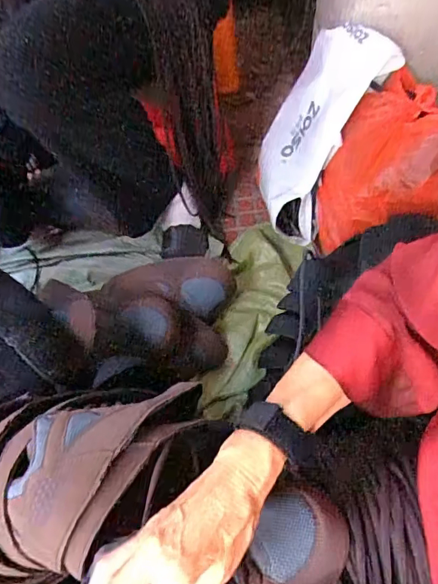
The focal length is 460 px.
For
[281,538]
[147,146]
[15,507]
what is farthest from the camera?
[147,146]

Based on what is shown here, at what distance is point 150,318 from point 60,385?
0.755 feet

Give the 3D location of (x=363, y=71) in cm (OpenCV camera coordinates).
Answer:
(22.7, -33.6, 76.0)

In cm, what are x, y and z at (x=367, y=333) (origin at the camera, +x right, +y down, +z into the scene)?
(11.6, 3.3, 34.9)

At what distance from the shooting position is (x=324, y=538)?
0.332m

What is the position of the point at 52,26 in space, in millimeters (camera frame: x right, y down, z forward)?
(-239, -380, 771)

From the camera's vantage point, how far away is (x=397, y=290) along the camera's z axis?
0.337 metres

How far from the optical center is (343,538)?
13.05 inches

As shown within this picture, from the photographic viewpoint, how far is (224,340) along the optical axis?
805 mm

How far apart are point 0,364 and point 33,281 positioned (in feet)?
1.460

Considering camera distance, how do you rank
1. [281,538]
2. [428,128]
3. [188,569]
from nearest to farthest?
[188,569]
[281,538]
[428,128]

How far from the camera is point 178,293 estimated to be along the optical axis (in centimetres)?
77.6

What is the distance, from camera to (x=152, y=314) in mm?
745

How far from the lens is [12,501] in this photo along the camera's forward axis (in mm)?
368

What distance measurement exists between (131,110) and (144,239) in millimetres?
226

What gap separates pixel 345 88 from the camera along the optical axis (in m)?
0.776

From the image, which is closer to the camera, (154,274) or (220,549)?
(220,549)

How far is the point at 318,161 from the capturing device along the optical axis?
0.853 m

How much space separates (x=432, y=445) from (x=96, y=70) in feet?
2.399

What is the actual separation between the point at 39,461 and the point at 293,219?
0.652m

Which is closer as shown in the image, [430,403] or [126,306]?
[430,403]

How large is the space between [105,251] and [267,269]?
323 mm
